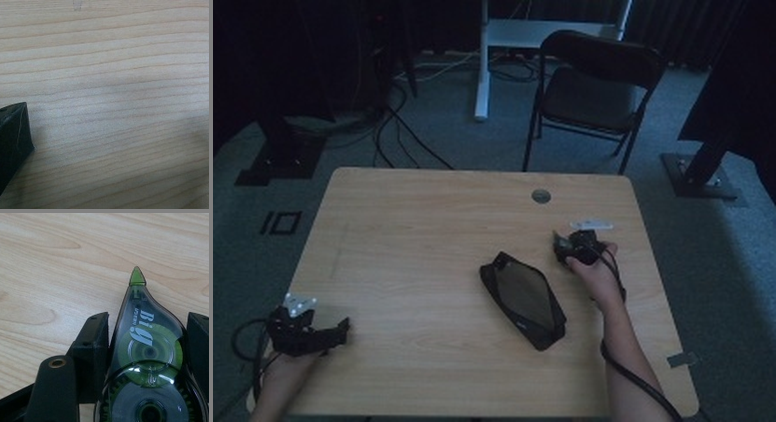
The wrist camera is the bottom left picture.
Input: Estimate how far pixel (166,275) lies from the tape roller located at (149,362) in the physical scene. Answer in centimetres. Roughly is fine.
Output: Approximately 9 centimetres
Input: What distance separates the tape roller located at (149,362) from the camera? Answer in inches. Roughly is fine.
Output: Approximately 3 inches
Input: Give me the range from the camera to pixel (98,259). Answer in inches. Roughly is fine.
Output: Approximately 6 inches
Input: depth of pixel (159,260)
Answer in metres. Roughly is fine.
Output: Approximately 0.15 metres
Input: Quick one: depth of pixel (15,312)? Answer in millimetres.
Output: Approximately 140 millimetres
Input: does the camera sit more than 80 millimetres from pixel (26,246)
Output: Yes
